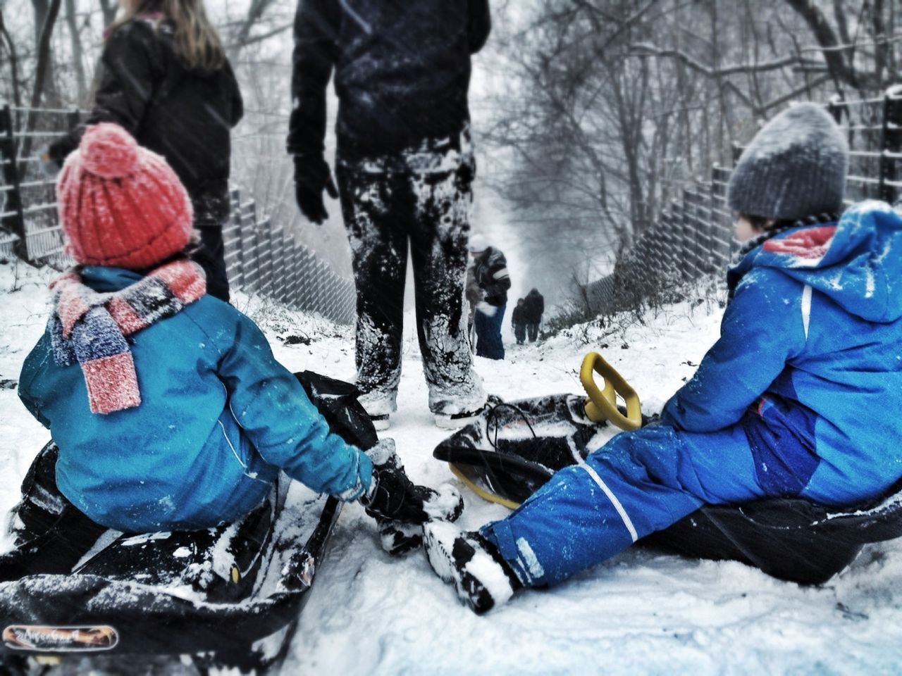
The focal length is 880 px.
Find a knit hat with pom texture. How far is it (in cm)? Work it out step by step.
Position in the image: (122, 202)
Endpoints: (82, 137), (160, 261)
Span in the image = sqrt((160 - 82)^2 + (261 - 137)^2) = 146 px
Actual span: about 23.8 cm
Depth = focal length * actual span / span in the image = 880 * 23.8 / 146 = 143.5 cm
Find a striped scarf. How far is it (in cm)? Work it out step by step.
Position in the image: (111, 322)
Endpoints: (58, 364), (185, 260)
Span in the image = sqrt((185 - 58)^2 + (364 - 260)^2) = 164 px
Actual span: about 27.5 cm
Depth = focal length * actual span / span in the image = 880 * 27.5 / 164 = 147.6 cm
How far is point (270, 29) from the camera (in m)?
1.589
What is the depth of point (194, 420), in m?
1.531
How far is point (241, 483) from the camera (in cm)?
162.2
